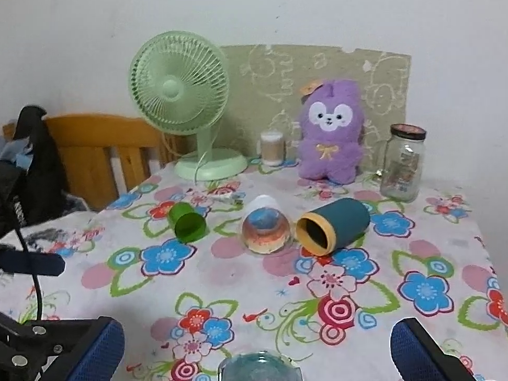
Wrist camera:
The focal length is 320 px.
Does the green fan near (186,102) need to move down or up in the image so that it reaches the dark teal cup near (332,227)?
down
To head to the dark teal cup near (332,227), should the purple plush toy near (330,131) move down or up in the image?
down
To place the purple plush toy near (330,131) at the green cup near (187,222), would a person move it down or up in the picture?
down
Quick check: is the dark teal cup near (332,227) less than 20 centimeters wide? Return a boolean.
true
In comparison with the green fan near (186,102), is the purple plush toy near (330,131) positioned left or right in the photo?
right
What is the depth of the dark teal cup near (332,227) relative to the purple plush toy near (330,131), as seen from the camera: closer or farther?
closer
